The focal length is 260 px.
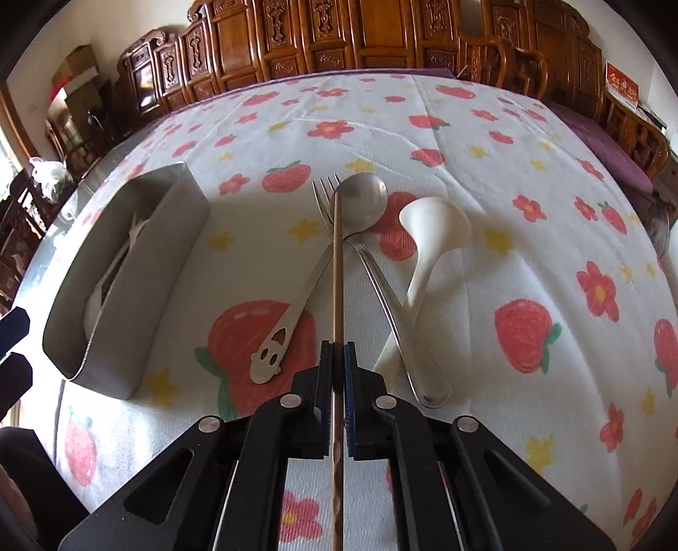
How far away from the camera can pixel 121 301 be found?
129 mm

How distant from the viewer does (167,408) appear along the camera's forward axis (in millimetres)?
133

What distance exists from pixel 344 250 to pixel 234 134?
30.0 cm

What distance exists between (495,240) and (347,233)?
4.40 inches

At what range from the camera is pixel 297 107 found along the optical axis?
1.126 ft

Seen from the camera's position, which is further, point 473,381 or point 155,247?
point 155,247

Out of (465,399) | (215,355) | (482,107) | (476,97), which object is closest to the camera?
(465,399)

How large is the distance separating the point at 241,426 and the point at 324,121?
0.35m

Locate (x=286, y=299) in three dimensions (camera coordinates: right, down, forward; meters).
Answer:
(-0.033, 0.008, 0.165)

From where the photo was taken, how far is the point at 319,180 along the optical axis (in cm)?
22.4

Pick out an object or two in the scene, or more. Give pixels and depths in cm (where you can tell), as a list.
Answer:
- metal spoon [362,203]: 18.1 cm
- white ladle [432,228]: 15.1 cm
- metal fork [329,203]
- brown wooden chopstick [338,271]: 14.2 cm
- tray [161,262]: 16.7 cm

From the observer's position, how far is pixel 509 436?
0.10m

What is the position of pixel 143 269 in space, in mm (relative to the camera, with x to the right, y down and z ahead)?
(-139, -12, 149)

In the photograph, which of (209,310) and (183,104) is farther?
(183,104)

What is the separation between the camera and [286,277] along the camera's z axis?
0.17 m

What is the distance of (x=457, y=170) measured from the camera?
21.3 centimetres

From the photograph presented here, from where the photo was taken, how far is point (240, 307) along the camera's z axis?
0.543 ft

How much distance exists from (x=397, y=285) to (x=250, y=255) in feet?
0.36
